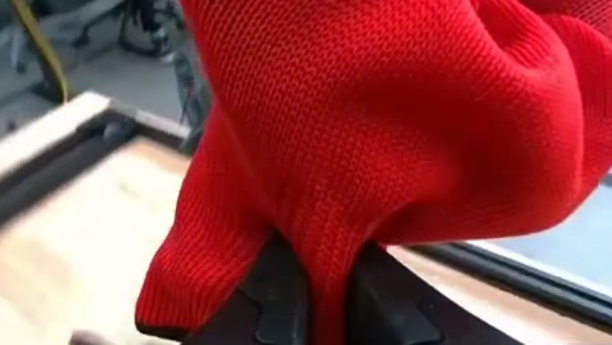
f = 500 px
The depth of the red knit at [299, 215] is 0.09 metres.
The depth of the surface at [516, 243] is 1.55 metres.
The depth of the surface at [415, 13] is 0.08 metres.
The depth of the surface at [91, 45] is 3.10 metres.
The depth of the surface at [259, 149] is 0.09 metres.
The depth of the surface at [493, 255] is 0.44 metres.
